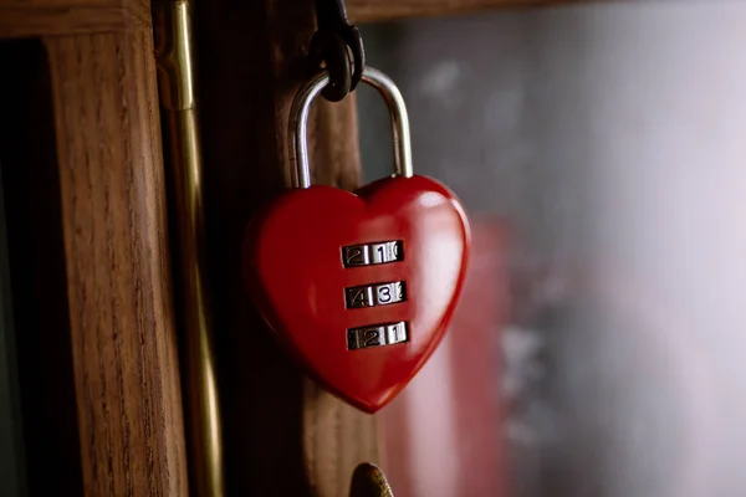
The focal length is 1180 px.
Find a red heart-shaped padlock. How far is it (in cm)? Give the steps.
Location: (358, 266)
Endpoints: (366, 67), (366, 410)
Apparent size = 410 − 67 = 343 px
Actual size ≈ 6.5 cm
Distance from the camera = focal length × actual size ÷ apparent size = 1180 × 6.5 ÷ 343 = 22.4 cm
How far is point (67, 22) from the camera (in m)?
0.195
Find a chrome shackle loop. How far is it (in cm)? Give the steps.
Location: (302, 124)
Endpoints: (287, 133), (408, 116)
Apparent size = √((408 − 287)² + (133 − 116)²) = 122 px
Actual size ≈ 2.3 cm
Distance from the camera = focal length × actual size ÷ apparent size = 1180 × 2.3 ÷ 122 = 22.2 cm
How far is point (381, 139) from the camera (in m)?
0.246
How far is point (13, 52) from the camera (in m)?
0.198
